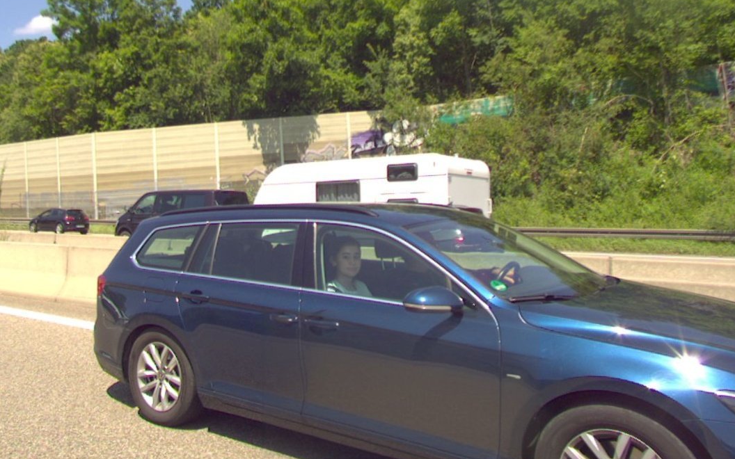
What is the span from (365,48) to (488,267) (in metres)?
41.5

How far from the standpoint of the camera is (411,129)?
128 ft

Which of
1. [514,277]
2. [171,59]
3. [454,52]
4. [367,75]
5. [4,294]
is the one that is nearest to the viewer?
[514,277]

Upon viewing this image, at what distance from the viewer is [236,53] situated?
3913cm

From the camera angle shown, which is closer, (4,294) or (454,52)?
(4,294)

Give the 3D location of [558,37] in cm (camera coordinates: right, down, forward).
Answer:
(925, -927, 3564)

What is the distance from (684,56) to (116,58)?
32.1 metres

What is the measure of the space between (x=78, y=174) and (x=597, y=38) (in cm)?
3128

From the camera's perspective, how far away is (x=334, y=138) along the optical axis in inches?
1617

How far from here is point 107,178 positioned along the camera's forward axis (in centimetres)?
4159

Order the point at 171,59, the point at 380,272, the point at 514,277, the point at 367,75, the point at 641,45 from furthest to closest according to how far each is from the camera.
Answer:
1. the point at 171,59
2. the point at 367,75
3. the point at 641,45
4. the point at 380,272
5. the point at 514,277

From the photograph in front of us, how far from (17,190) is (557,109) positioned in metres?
36.0

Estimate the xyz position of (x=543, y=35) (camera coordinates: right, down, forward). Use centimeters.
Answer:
(852, -935, 3566)

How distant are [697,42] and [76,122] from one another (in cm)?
3893

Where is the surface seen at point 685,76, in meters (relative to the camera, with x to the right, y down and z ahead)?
(14.42, -6.91, 34.44)

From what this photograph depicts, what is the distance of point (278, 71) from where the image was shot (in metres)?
38.7

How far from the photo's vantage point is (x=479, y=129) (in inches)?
1354

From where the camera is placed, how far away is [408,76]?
136 ft

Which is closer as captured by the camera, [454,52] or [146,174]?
[146,174]

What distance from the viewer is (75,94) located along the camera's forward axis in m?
47.2

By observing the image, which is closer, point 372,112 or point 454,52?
point 372,112

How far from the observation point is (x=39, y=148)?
147ft

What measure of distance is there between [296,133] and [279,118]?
5.68 ft
